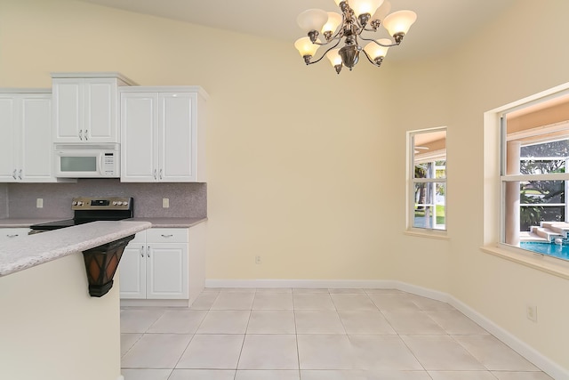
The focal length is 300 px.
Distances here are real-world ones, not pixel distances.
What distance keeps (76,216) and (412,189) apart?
4254 mm

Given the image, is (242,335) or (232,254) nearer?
(242,335)

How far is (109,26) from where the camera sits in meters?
3.79

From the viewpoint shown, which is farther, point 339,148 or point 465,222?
point 339,148

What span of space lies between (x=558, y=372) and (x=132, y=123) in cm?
440

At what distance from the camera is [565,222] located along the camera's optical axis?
2295mm

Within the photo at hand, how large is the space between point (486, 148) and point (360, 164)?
1398 millimetres

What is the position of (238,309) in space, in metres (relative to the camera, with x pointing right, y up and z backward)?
(-0.50, -1.30, -3.23)

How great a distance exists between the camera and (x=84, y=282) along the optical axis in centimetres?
156

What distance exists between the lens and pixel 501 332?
2.60m

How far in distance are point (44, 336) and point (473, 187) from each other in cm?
356

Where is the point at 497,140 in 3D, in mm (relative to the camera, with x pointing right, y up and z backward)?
(2094, 490, -2914)

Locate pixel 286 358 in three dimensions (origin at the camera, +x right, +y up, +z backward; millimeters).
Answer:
(17, -1316, -2320)

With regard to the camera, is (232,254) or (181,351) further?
(232,254)

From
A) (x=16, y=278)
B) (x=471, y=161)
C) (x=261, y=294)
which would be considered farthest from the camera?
(x=261, y=294)

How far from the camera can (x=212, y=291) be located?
3.77 metres

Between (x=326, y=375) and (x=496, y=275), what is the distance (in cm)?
184

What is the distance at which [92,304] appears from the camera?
5.30 feet

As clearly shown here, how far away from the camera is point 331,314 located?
3115 mm

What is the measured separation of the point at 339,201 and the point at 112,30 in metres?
3.66

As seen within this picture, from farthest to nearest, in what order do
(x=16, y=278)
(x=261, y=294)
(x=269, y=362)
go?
(x=261, y=294), (x=269, y=362), (x=16, y=278)

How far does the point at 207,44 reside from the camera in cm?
386

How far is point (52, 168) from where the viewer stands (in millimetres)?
3443
